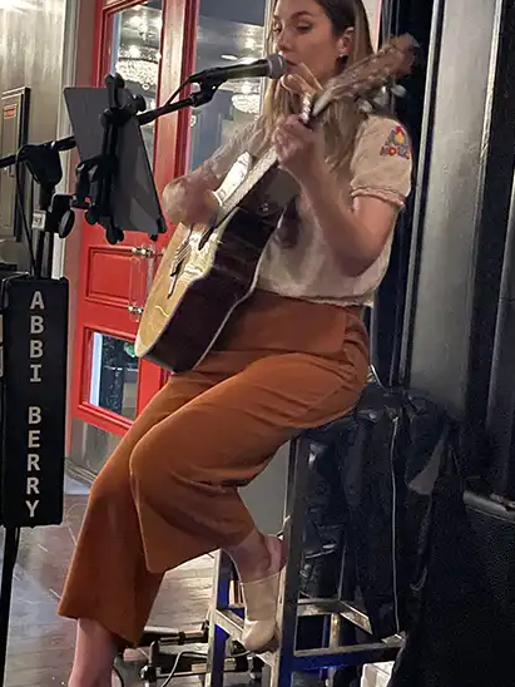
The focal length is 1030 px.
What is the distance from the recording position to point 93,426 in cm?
462

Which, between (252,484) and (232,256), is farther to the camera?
(252,484)

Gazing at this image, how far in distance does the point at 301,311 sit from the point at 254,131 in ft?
1.33

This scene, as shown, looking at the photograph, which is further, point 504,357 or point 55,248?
point 55,248

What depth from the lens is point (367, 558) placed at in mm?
2077

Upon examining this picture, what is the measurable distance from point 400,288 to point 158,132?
195 centimetres

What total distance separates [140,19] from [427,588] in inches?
116

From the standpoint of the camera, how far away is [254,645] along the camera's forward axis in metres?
2.00

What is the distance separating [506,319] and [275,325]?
43 centimetres

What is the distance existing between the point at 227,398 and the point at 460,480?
0.50 metres

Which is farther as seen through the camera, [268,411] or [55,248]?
[55,248]

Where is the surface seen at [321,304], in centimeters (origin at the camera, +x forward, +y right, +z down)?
(192, 12, -7)

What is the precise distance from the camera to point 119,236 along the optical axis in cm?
161

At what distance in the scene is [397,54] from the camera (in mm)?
1756

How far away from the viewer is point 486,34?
6.66 ft

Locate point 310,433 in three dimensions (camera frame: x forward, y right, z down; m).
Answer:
(2.00, 0.10, 0.17)

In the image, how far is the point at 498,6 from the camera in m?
1.93

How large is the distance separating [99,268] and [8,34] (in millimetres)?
1597

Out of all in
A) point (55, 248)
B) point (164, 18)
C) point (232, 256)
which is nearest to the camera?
point (232, 256)

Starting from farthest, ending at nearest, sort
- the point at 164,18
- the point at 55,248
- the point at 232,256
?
the point at 55,248
the point at 164,18
the point at 232,256

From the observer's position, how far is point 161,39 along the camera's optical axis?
13.1 ft

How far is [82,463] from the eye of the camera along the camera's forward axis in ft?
15.3

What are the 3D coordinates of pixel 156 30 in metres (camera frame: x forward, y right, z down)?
(4.08, -0.40, -1.23)
